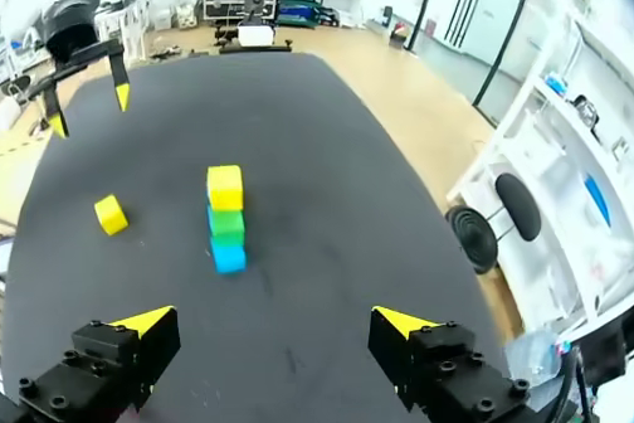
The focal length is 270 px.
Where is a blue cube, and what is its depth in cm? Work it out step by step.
Pixel: (229, 257)
Edges: (214, 257), (245, 257)
Apparent span = 245 − 214 = 31 px
Real span ≈ 3.2 cm
Depth = focal length × real span ÷ apparent span = 270 × 3.2 ÷ 31 = 27.9 cm
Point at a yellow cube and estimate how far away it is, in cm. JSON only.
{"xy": [108, 210], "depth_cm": 27.3}
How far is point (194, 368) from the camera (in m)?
0.221
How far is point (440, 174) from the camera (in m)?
1.665
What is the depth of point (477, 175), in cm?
127.0
